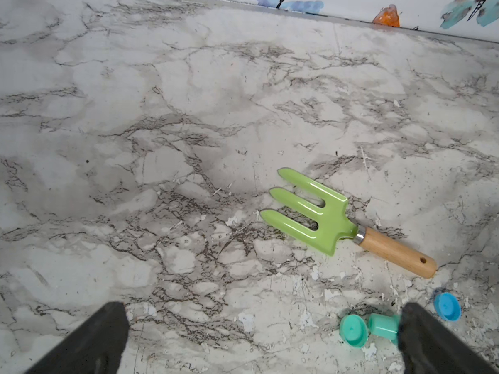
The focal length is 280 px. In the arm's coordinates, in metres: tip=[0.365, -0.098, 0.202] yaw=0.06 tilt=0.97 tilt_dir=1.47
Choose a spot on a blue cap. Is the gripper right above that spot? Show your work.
Blue cap: at (447, 304)
Where the gripper would land: (213, 312)
Gap right in the image ≈ 0.253 m
Gap up in the image ≈ 0.005 m
Image right, in the arm's axes = (cos(yaw), sin(yaw)) = (cos(0.06), sin(0.06)) = (0.998, 0.060)
Image up, in the arm's axes = (-sin(yaw), cos(yaw)) = (-0.060, 0.998)
Move = gap right × image right + gap up × image up = 0.253 × (0.998, 0.060) + 0.005 × (-0.060, 0.998) = (0.252, 0.020) m
Goal = tip + move = (0.365, -0.098) + (0.252, 0.020) = (0.617, -0.078) m
Length of the move = √(0.252² + 0.020²) = 0.253 m
Lined up (within 0.02 m)? 0.253 ≥ 0.02, so no
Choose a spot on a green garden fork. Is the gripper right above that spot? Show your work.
Green garden fork: at (336, 228)
Where the gripper would land: (213, 312)
Gap right in the image ≈ 0.130 m
Gap up in the image ≈ 0.076 m
Image right, in the arm's axes = (cos(yaw), sin(yaw)) = (cos(0.06), sin(0.06)) = (0.998, 0.060)
Image up, in the arm's axes = (-sin(yaw), cos(yaw)) = (-0.060, 0.998)
Move = gap right × image right + gap up × image up = 0.130 × (0.998, 0.060) + 0.076 × (-0.060, 0.998) = (0.125, 0.084) m
Goal = tip + move = (0.365, -0.098) + (0.125, 0.084) = (0.490, -0.014) m
Length of the move = √(0.125² + 0.084²) = 0.151 m
Lined up (within 0.02 m)? 0.151 ≥ 0.02, so no
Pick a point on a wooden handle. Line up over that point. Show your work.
Wooden handle: at (377, 242)
Where the gripper would land: (213, 312)
Gap right in the image ≈ 0.166 m
Gap up in the image ≈ 0.060 m
Image right, in the arm's axes = (cos(yaw), sin(yaw)) = (cos(0.06), sin(0.06)) = (0.998, 0.060)
Image up, in the arm's axes = (-sin(yaw), cos(yaw)) = (-0.060, 0.998)
Move = gap right × image right + gap up × image up = 0.166 × (0.998, 0.060) + 0.060 × (-0.060, 0.998) = (0.162, 0.070) m
Goal = tip + move = (0.365, -0.098) + (0.162, 0.070) = (0.527, -0.028) m
Length of the move = √(0.162² + 0.070²) = 0.176 m
Lined up before moving (within 0.02 m)? 0.176 ≥ 0.02, so no
